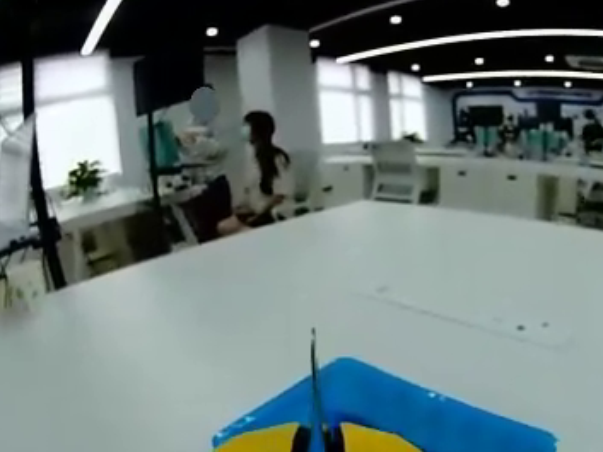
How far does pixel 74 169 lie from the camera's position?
8.650ft

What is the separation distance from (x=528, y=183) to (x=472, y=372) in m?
2.32

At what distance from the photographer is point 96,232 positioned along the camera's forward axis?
310.3cm

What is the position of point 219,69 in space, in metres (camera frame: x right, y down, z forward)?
(-1.150, -2.206, 4.634)

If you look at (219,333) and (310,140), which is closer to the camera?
(219,333)

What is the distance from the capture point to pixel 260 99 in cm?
425.4

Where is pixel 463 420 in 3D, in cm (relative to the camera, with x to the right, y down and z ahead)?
(9.9, 11.7, 18.1)

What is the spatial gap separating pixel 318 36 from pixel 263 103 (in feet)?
5.24

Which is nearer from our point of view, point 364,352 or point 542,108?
point 364,352

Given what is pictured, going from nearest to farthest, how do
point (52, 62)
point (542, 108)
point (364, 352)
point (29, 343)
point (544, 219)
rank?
point (364, 352) → point (29, 343) → point (544, 219) → point (52, 62) → point (542, 108)

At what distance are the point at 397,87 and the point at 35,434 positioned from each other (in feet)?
20.35

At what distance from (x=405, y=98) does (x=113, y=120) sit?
4478 mm

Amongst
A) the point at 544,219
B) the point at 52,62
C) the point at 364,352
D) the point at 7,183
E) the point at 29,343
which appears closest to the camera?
the point at 364,352

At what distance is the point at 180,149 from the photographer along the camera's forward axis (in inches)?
69.07

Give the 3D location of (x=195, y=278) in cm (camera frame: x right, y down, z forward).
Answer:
(-18.1, 8.8, 59.3)

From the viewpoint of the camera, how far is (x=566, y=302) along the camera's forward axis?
14.65 inches

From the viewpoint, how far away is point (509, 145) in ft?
15.20

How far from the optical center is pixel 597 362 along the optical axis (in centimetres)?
24.9

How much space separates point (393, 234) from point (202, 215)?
1.85 meters

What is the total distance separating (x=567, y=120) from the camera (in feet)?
13.63

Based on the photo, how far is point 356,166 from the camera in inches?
126.21

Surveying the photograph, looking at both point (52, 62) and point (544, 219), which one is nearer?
point (544, 219)

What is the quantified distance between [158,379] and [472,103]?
20.288 ft
